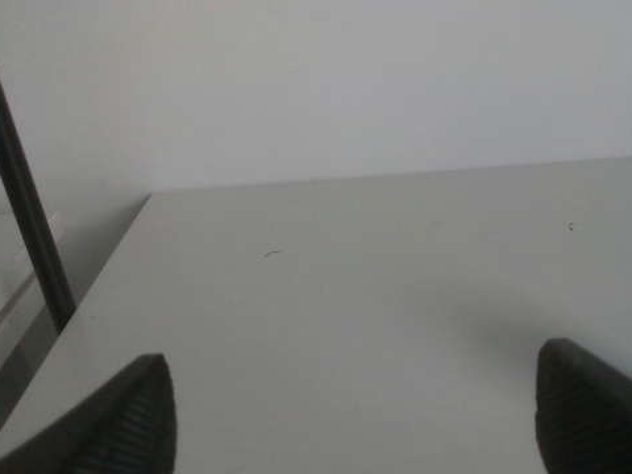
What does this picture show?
It shows a nearly bare, pale flat surface against a light wall, with a dark pole at the left and two dark, blurry gripper fingers at the bottom corners.

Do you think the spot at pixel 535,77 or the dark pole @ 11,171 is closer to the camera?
the dark pole @ 11,171

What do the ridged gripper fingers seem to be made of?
Dark rubber or plastic

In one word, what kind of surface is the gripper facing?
Table

